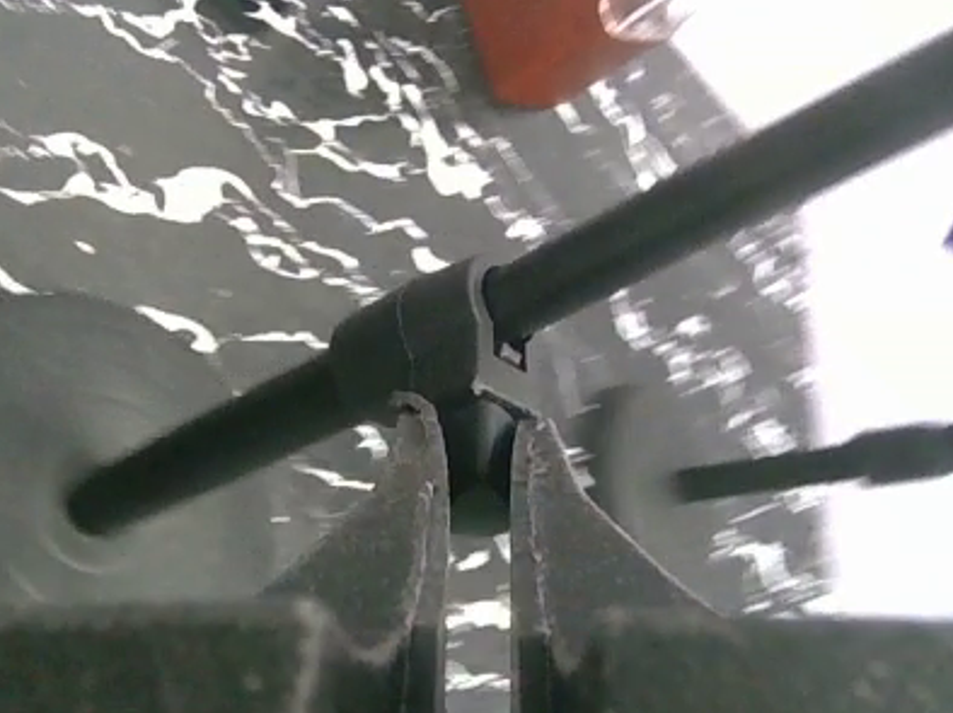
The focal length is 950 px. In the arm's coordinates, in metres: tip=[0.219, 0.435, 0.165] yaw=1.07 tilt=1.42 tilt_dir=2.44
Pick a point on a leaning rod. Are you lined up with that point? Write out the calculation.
Leaning rod: pixel (736, 194)
Going straight down, the gripper lands at: (22, 553)
Offset right in the image: about -0.005 m (measured in the arm's xy plane; from this camera angle, the point appears right of the landing spot)
Offset up in the image: about 0.024 m
Image right, in the arm's axes = (cos(yaw), sin(yaw)) = (cos(1.07), sin(1.07)) = (0.480, 0.877)
Image up, in the arm's axes = (-sin(yaw), cos(yaw)) = (-0.877, 0.480)
Move = offset right * image right + offset up * image up = -0.005 * (0.480, 0.877) + 0.024 * (-0.877, 0.480) = (-0.023, 0.007) m
Target = tip + move = (0.219, 0.435) + (-0.023, 0.007) = (0.196, 0.442) m
Length of the move = sqrt((-0.023)^2 + 0.007^2) = 0.024 m
Lined up (within 0.02 m)? 0.024 >= 0.02, so no
